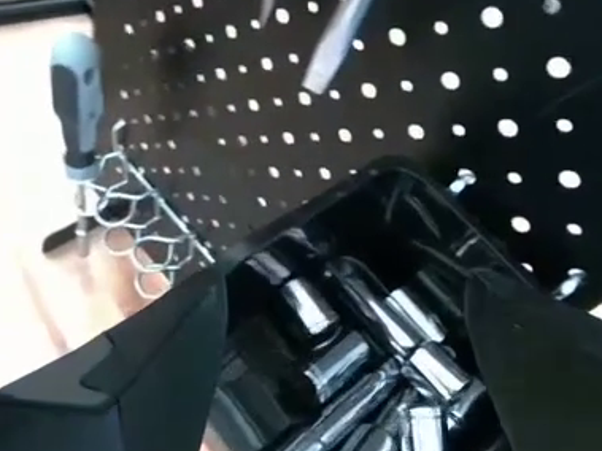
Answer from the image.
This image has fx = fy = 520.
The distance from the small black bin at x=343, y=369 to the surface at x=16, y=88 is 498mm.
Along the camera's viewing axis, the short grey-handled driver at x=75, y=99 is 269mm out.
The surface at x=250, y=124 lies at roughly 255mm from the camera.
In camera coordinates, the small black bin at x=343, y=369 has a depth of 177mm.
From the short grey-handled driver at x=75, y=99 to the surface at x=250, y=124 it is 97mm.
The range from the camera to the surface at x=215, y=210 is 316mm.
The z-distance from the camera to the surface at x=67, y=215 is 458mm.
